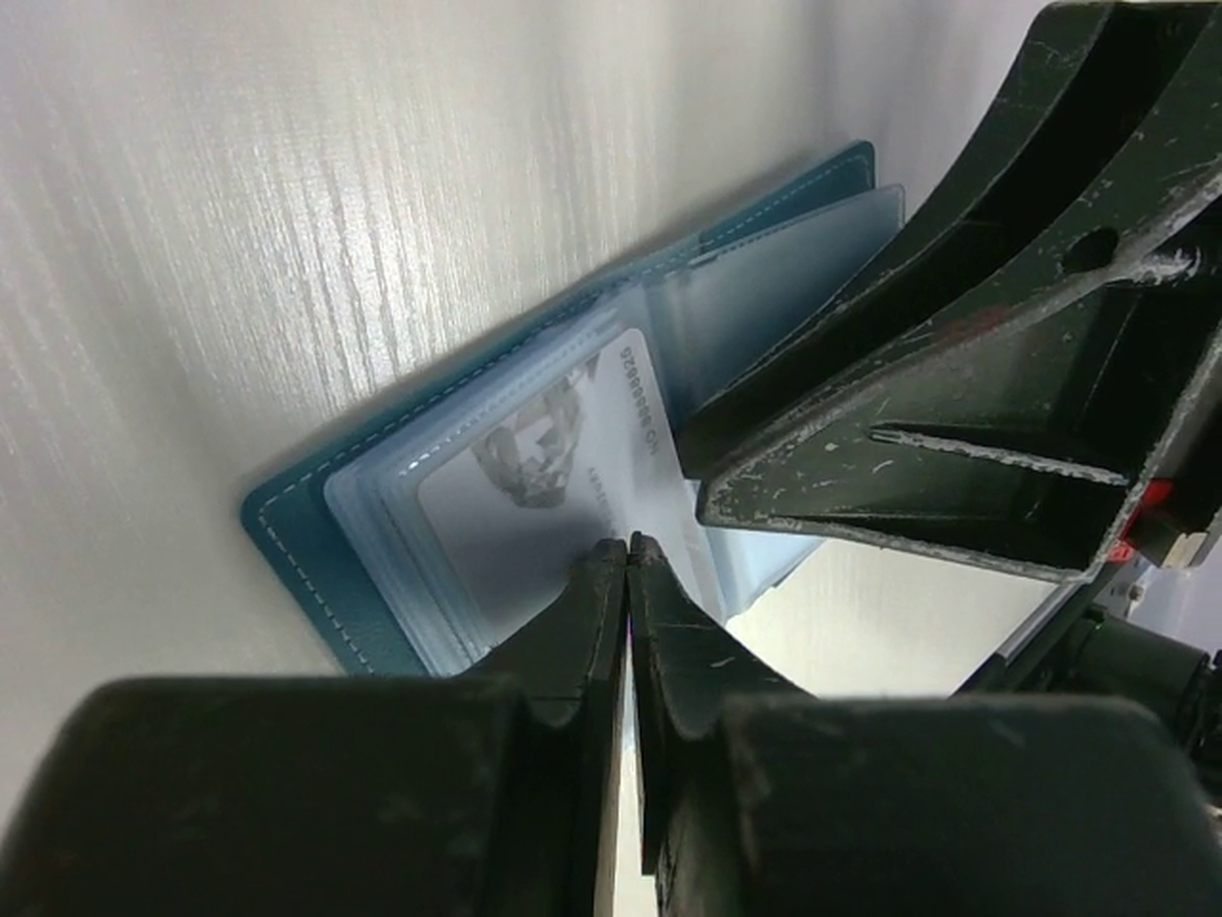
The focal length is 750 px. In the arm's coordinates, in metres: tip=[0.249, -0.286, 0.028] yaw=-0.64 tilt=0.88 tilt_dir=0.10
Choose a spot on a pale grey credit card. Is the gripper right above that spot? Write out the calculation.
Pale grey credit card: at (535, 478)
Going straight down, the gripper lands at: (573, 529)
Gap right in the picture ≈ -0.017 m
Gap up in the picture ≈ 0.018 m
Picture right, in the arm's axes = (cos(yaw), sin(yaw)) = (cos(-0.64), sin(-0.64)) = (0.802, -0.597)
Picture up, in the arm's axes = (-sin(yaw), cos(yaw)) = (0.597, 0.802)
Move = gap right × picture right + gap up × picture up = -0.017 × (0.802, -0.597) + 0.018 × (0.597, 0.802) = (-0.003, 0.025) m
Target = tip + move = (0.249, -0.286) + (-0.003, 0.025) = (0.246, -0.261) m
Length of the move = √((-0.003)² + 0.025²) = 0.025 m
Lined up (within 0.02 m)? 0.025 ≥ 0.02, so no
